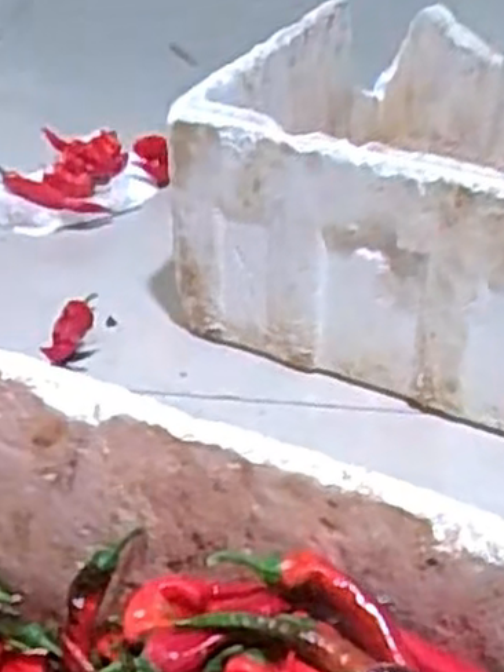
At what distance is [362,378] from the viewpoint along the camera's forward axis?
101.9 cm

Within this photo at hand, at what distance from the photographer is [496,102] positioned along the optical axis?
1.498 m

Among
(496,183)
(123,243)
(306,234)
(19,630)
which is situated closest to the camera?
(19,630)

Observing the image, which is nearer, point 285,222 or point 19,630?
point 19,630

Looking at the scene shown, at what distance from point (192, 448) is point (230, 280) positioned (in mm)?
476

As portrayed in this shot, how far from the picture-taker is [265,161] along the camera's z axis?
0.940m

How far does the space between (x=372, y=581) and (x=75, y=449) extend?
19.3 cm

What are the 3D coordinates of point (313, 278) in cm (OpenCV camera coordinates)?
(6.0, -5.4, 99.0)

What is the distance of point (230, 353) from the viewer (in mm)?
1067

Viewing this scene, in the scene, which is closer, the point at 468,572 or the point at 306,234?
the point at 468,572

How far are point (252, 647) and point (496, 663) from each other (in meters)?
0.140

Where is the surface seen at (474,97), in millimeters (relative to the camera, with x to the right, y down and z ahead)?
(327, -345, 1529)

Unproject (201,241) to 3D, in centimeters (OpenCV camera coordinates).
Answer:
(-4.9, -9.0, 101.4)

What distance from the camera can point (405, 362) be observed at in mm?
989

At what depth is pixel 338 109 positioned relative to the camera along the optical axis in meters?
1.314

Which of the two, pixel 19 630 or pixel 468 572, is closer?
pixel 468 572

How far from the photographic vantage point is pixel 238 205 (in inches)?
38.32

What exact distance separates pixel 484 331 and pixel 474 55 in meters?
0.716

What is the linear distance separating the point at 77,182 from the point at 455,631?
85.9 centimetres

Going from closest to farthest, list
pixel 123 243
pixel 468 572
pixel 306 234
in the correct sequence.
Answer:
pixel 468 572 < pixel 306 234 < pixel 123 243

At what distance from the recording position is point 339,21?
1.282 m

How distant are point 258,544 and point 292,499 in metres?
0.047

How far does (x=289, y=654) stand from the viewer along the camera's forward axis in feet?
1.661
